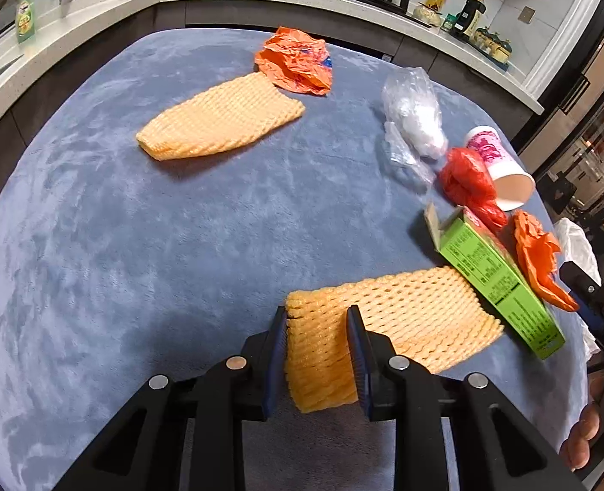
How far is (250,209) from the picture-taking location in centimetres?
15.8

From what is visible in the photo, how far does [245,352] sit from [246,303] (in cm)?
4.7

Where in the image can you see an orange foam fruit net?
[401,313]

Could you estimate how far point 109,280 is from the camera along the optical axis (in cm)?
11.7

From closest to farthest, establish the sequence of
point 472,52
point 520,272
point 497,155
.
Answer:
1. point 520,272
2. point 497,155
3. point 472,52

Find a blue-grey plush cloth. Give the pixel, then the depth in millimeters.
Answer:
(144, 244), 132 millimeters

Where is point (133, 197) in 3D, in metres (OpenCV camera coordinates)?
(-0.109, -0.030, 0.144)

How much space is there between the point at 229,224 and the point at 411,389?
0.13 meters

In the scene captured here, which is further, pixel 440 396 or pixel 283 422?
pixel 283 422

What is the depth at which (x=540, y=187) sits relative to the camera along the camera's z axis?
686 mm

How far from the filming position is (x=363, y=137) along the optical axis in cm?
22.2

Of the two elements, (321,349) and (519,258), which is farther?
(519,258)

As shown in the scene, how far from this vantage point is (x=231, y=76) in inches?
9.13

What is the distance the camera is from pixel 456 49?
1.626 ft

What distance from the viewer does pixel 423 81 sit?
20.0 cm

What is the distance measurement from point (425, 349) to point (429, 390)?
0.07 metres

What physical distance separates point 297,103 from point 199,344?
20.1 cm

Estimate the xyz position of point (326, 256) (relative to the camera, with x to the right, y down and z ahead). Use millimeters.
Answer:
(14, 6, 153)

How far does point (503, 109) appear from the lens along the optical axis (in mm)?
645
